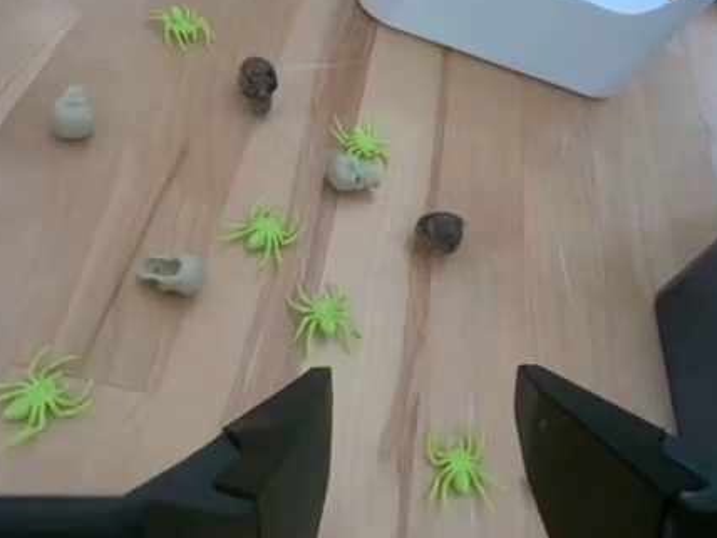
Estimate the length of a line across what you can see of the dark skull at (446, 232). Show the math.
Real span ≈ 2.1 cm
Edge pixels: (416, 232), (463, 232)
Apparent span = 463 - 416 = 47 px
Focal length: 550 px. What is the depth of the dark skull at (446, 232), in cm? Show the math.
Distance from the camera = focal length × real span / apparent span = 550 × 2.1 / 47 = 24.6 cm
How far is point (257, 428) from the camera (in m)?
0.077
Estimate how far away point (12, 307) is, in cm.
18.6
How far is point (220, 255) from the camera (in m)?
0.219
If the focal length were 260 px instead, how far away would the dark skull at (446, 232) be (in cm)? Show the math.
Distance from the camera = focal length × real span / apparent span = 260 × 2.1 / 47 = 11.6 cm
